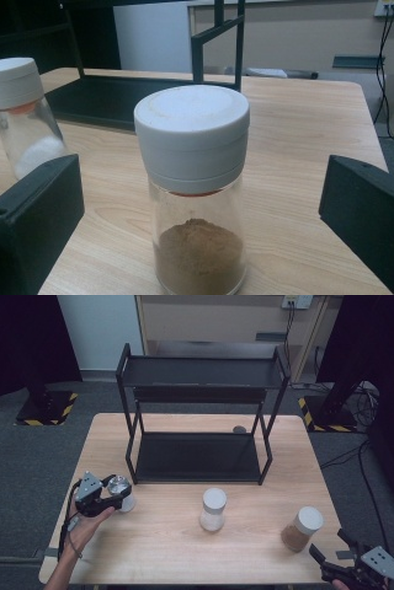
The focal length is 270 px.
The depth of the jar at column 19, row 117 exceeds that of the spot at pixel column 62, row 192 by 206 millimetres.
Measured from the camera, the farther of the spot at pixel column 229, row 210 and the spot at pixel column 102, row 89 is the spot at pixel column 102, row 89.
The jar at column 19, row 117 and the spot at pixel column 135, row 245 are 190 millimetres apart.
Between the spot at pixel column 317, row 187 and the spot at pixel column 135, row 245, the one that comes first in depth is the spot at pixel column 135, row 245.
